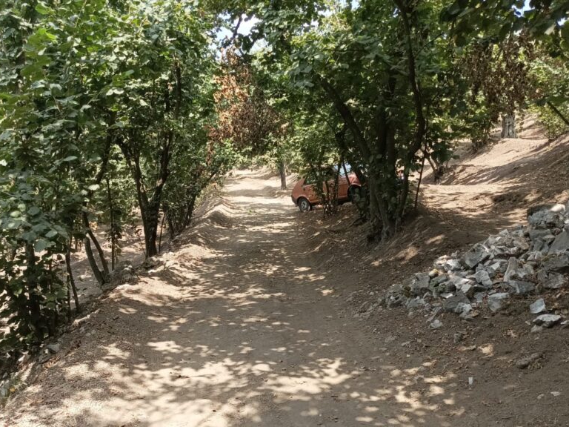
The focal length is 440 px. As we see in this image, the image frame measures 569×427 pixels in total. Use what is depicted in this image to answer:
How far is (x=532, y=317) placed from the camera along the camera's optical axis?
4.41 meters

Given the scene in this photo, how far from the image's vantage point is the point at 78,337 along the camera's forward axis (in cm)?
555

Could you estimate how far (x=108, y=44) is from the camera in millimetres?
5392

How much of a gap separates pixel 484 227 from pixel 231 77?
388 inches

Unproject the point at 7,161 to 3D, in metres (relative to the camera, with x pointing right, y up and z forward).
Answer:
(-3.07, 0.58, 4.66)

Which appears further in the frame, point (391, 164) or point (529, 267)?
point (391, 164)

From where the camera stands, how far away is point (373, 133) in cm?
962

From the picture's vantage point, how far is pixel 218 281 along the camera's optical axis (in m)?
9.12

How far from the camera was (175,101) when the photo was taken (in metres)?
9.15

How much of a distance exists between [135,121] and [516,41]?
6870mm

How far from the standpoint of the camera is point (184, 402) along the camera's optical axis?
413cm

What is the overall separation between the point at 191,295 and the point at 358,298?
307 centimetres

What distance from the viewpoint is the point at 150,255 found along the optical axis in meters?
11.1

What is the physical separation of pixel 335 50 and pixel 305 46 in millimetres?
533

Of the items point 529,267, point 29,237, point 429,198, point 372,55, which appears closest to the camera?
point 29,237

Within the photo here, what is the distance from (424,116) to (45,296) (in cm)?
693

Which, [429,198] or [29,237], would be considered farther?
[429,198]

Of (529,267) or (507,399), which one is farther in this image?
(529,267)

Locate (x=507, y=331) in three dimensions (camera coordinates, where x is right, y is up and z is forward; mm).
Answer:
(2141, -1142, 4431)

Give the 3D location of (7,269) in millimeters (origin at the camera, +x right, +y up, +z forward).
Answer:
(-3399, -688, 5174)

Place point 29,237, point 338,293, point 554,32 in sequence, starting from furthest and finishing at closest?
point 338,293 → point 29,237 → point 554,32

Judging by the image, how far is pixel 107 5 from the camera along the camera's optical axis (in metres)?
6.71

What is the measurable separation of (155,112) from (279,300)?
4324 mm
